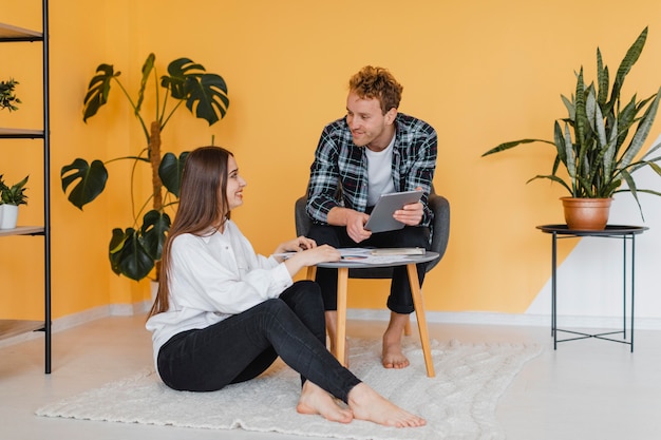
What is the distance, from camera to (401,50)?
15.2 feet

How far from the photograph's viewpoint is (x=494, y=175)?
4562 mm

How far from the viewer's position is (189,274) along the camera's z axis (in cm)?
282

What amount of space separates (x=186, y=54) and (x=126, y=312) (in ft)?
4.81

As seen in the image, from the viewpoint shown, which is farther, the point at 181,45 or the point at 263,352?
the point at 181,45

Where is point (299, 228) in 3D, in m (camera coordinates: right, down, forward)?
(-0.13, 0.04, 3.80)

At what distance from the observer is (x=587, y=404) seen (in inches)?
116

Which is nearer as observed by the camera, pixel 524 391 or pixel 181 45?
pixel 524 391

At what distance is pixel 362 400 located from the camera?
2600mm

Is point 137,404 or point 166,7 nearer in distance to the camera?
point 137,404

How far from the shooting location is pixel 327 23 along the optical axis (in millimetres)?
4730

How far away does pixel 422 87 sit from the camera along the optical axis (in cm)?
462

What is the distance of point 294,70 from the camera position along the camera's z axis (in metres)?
4.79

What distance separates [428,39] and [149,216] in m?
1.69

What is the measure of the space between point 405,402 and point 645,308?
78.6 inches

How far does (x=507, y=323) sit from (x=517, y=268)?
0.94ft

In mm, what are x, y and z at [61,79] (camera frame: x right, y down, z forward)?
(-1350, -706, 4477)

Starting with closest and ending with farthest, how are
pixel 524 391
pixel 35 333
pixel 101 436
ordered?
pixel 101 436, pixel 524 391, pixel 35 333

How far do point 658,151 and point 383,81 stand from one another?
5.61 ft

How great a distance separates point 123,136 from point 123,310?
3.14 feet

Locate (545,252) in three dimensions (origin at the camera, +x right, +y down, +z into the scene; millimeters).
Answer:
(1093, 167, 4531)

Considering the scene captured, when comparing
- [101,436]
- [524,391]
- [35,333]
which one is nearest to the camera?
[101,436]

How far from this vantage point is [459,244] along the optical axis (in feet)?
15.1
